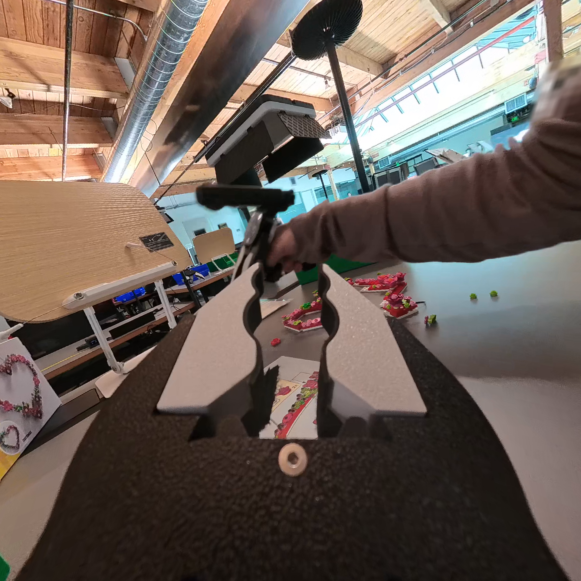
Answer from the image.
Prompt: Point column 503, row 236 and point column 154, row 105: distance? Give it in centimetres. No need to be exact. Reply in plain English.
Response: I get 359 centimetres.

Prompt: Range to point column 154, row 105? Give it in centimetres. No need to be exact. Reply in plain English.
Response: It's roughly 269 centimetres from the lens.

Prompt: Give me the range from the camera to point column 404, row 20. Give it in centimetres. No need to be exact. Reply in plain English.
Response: 404 centimetres or so.

